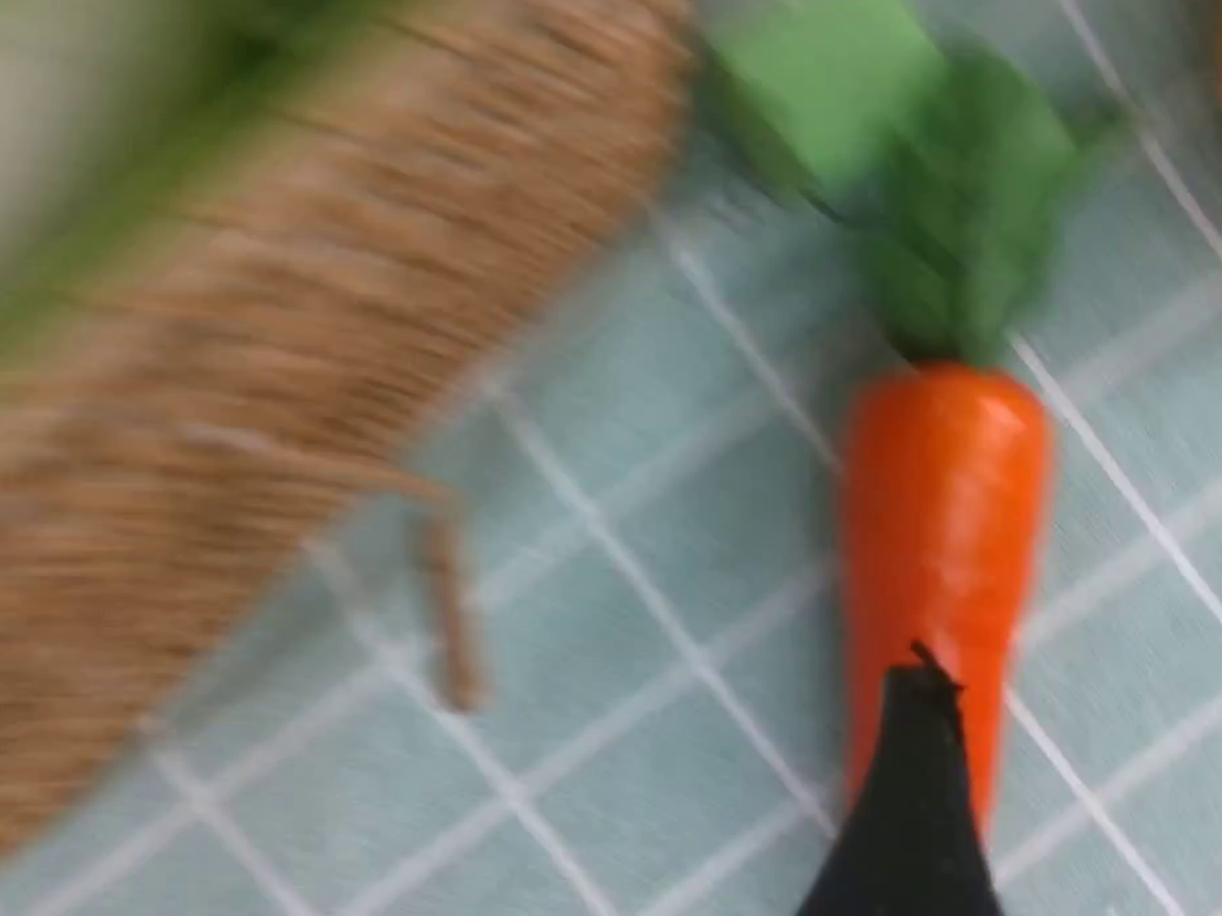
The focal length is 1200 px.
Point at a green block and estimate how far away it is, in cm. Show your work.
Location: (827, 67)
Edge pixels: (734, 141), (918, 21)
Size in pixels = sqrt((918 - 734)**2 + (141 - 21)**2) = 220 px
True size ~ 4.1 cm
Depth = focal length * true size / size in pixels = 1200 * 4.1 / 220 = 22.4 cm
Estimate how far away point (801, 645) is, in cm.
25.0
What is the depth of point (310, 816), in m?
0.246
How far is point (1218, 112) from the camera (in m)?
0.250
